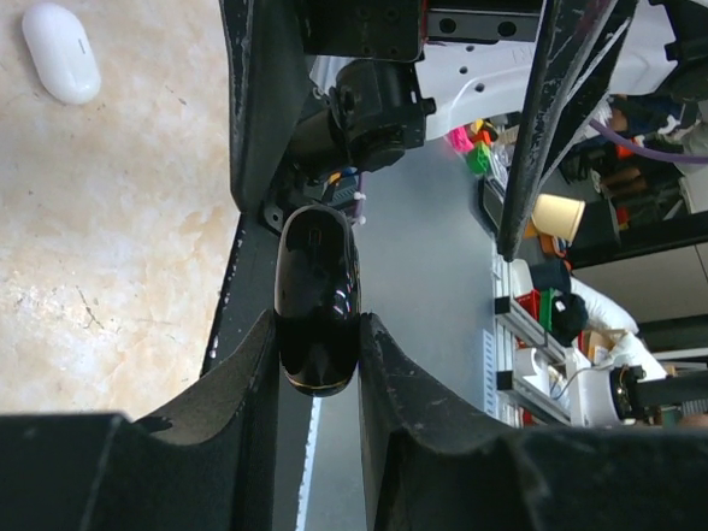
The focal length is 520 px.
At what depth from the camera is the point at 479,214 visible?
908 mm

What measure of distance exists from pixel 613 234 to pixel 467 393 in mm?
4015

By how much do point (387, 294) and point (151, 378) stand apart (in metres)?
0.318

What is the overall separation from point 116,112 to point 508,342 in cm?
70.3

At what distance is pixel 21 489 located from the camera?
30mm

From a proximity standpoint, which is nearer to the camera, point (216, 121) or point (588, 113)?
point (588, 113)

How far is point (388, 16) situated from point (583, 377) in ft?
3.214

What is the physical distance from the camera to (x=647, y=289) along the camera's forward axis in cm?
462.2

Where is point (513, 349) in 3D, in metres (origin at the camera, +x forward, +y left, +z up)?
(0.879, -0.262, -0.139)

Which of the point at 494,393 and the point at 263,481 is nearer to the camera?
the point at 263,481

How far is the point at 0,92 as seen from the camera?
0.306 meters

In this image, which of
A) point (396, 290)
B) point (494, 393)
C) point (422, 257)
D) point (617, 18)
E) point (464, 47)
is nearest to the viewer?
point (617, 18)

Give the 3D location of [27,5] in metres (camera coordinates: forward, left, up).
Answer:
(0.331, 0.220, 0.175)

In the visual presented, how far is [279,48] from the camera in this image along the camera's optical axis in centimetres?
15.6

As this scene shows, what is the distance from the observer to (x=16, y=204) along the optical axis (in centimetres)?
30.0

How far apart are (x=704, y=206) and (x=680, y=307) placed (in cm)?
94.0

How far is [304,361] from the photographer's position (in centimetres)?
13.3

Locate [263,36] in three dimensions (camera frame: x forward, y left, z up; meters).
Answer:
(0.143, 0.026, 0.064)

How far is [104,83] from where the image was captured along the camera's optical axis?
1.209 feet

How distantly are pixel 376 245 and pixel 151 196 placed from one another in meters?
0.297

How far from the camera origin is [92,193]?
0.342 m

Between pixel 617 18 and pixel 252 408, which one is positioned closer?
pixel 252 408

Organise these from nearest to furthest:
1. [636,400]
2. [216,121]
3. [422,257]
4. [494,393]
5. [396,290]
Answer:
[216,121], [396,290], [422,257], [494,393], [636,400]
